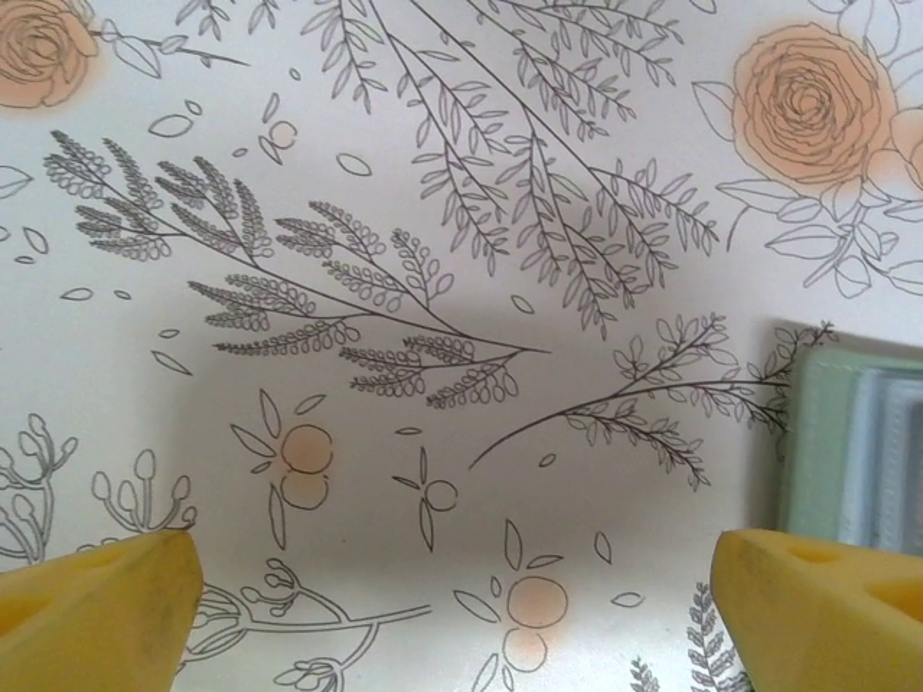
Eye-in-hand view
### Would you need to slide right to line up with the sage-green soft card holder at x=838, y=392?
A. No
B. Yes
B.

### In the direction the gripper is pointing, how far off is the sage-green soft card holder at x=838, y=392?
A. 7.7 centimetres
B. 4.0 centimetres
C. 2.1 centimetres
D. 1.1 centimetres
B.

